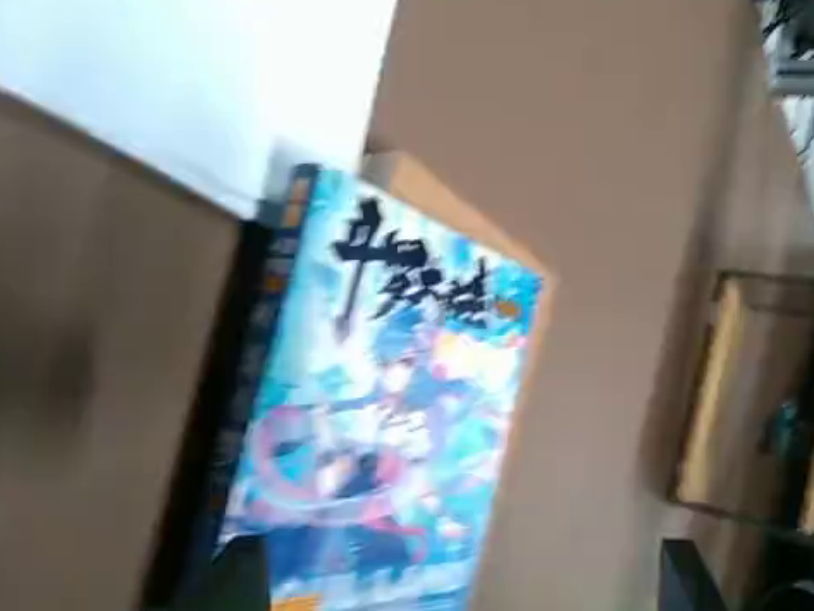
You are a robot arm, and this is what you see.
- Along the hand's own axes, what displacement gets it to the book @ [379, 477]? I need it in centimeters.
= 4.3 to the left, 2.2 down, 10.9 forward
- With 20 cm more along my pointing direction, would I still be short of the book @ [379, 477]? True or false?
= False.
